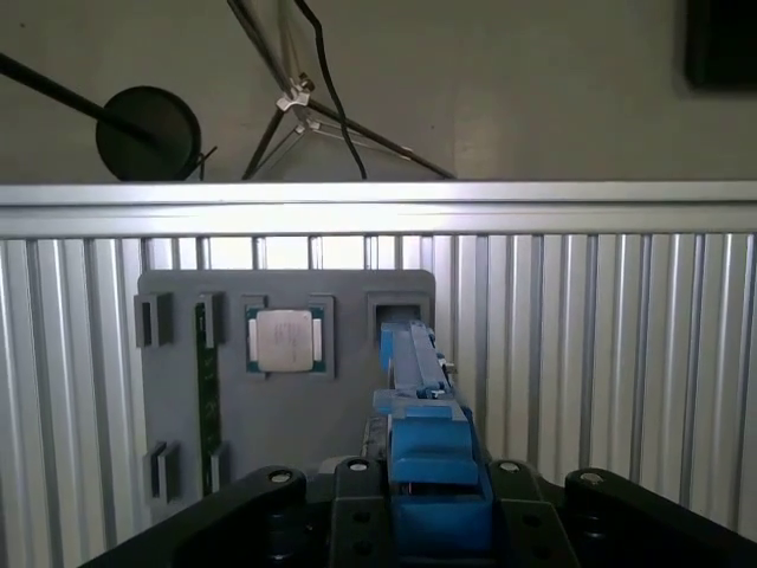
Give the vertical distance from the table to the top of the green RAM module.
Its top is 3 centimetres up.
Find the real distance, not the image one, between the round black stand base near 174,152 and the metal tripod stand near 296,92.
About 47 centimetres.
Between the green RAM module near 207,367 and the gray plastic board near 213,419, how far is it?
Straight line: 4 centimetres.
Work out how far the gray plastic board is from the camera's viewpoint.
The depth is 32 centimetres.
